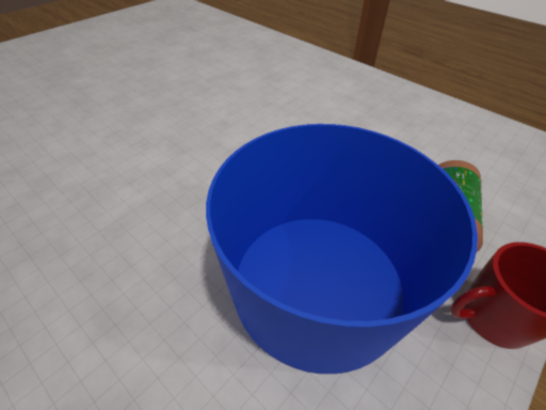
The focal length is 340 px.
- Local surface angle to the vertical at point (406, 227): 6°
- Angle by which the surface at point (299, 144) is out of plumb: 5°
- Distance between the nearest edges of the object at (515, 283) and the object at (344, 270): 3 centimetres
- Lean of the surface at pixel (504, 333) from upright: 5°
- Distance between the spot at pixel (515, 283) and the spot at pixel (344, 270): 20 centimetres
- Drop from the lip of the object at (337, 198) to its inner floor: 15 centimetres
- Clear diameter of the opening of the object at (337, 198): 23 centimetres
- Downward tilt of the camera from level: 47°
